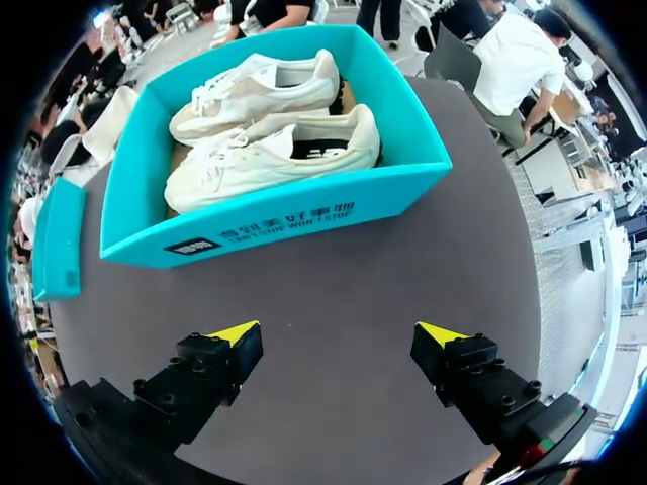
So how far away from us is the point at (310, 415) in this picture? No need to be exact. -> Close to 0.24 m.
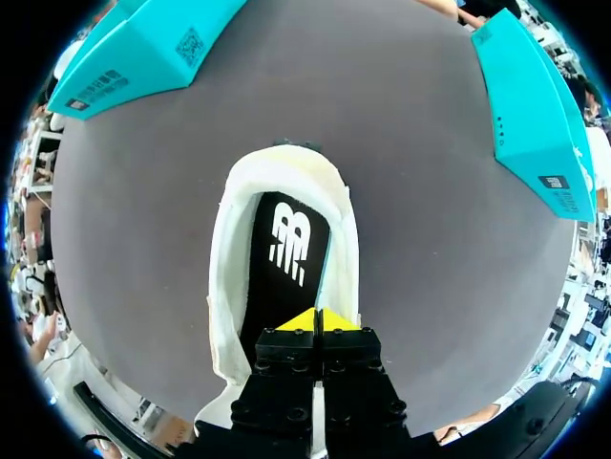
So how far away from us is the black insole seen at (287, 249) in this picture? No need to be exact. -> Close to 0.14 m.
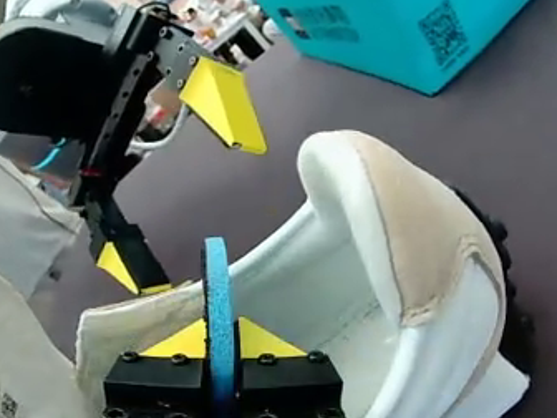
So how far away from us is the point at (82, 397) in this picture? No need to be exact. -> Close to 0.11 m.
